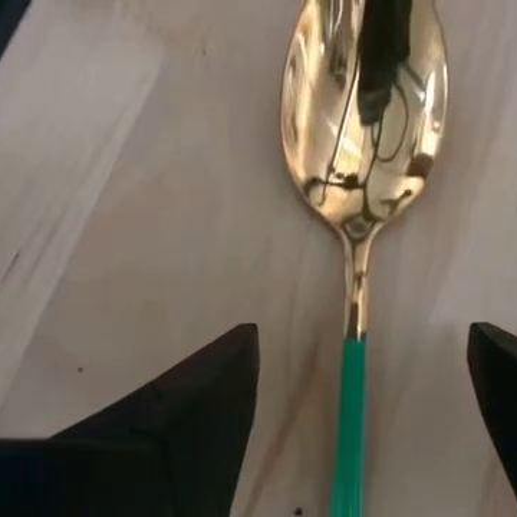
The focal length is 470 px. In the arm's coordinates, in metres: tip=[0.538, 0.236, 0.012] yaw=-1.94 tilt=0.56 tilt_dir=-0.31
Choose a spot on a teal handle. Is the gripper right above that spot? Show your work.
Teal handle: at (352, 411)
Spot straight below the gripper: (364, 339)
Offset right in the picture: about -0.003 m
Offset up in the picture: about -0.016 m
Picture right, in the arm's axes = (cos(yaw), sin(yaw)) = (cos(-1.94), sin(-1.94)) = (-0.361, -0.933)
Picture up, in the arm's axes = (-sin(yaw), cos(yaw)) = (0.933, -0.361)
Move = offset right * picture right + offset up * picture up = -0.003 * (-0.361, -0.933) + (-0.016) * (0.933, -0.361) = (-0.014, 0.009) m
Goal = tip + move = (0.538, 0.236) + (-0.014, 0.009) = (0.524, 0.245) m
Length of the move = sqrt((-0.014)^2 + 0.009^2) = 0.017 m
Lined up (within 0.02 m)? 0.017 < 0.02, so yes
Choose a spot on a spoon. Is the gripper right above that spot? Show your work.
Spoon: at (365, 69)
Spot straight below the gripper: (364, 339)
Offset right in the picture: about -0.001 m
Offset up in the picture: about 0.060 m
Picture right, in the arm's axes = (cos(yaw), sin(yaw)) = (cos(-1.94), sin(-1.94)) = (-0.361, -0.933)
Picture up, in the arm's axes = (-sin(yaw), cos(yaw)) = (0.933, -0.361)
Move = offset right * picture right + offset up * picture up = -0.001 * (-0.361, -0.933) + 0.060 * (0.933, -0.361) = (0.056, -0.021) m
Goal = tip + move = (0.538, 0.236) + (0.056, -0.021) = (0.594, 0.215) m
Length of the move = sqrt(0.056^2 + (-0.021)^2) = 0.060 m
Lined up (within 0.02 m)? 0.060 >= 0.02, so no
